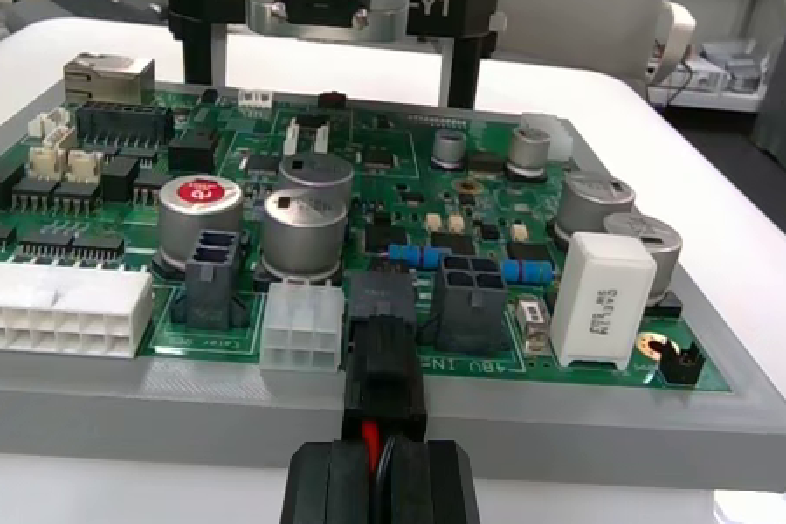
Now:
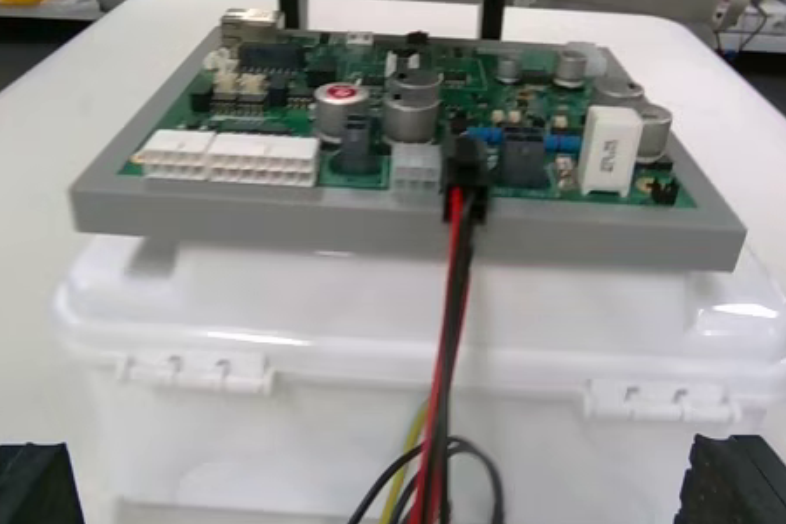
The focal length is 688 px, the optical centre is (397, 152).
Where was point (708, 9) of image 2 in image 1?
[642, 65]
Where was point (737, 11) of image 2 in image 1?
[669, 68]
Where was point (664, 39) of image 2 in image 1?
[607, 97]
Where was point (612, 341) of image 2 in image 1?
out of view
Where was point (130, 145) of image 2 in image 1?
out of view
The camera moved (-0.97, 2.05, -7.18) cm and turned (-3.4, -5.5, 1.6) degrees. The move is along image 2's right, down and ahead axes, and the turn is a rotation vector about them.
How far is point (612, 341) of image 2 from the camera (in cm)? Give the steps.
In image 1: out of view, so can't triangulate
Depth ≈ 21.0 cm
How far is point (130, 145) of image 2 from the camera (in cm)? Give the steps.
In image 1: out of view, so can't triangulate
Depth ≈ 21.6 cm
